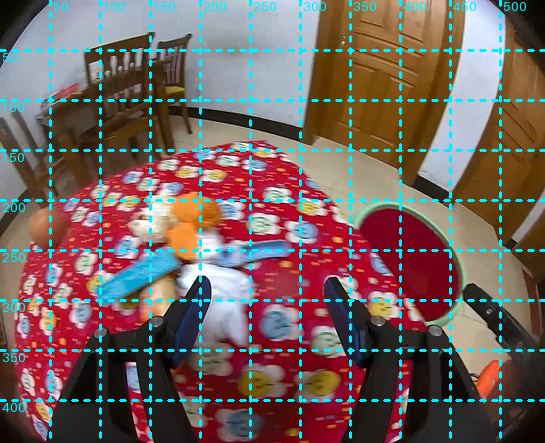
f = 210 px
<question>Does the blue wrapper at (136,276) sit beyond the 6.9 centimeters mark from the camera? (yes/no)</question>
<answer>Yes</answer>
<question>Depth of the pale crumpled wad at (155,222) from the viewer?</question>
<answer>19.6 centimeters</answer>
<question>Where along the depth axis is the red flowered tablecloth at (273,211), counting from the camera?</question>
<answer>27.4 centimeters</answer>
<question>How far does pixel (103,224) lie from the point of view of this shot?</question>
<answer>23.8 centimeters</answer>
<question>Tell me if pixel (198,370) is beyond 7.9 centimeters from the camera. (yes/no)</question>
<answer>Yes</answer>
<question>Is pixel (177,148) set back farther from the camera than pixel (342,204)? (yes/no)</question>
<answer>Yes</answer>
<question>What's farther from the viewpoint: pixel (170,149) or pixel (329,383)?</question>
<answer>Pixel (170,149)</answer>
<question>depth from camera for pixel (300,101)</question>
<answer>139.6 centimeters</answer>
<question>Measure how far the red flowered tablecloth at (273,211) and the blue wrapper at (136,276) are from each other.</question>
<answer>18.2 centimeters</answer>
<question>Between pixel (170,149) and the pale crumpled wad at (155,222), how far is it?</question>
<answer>143.3 centimeters</answer>
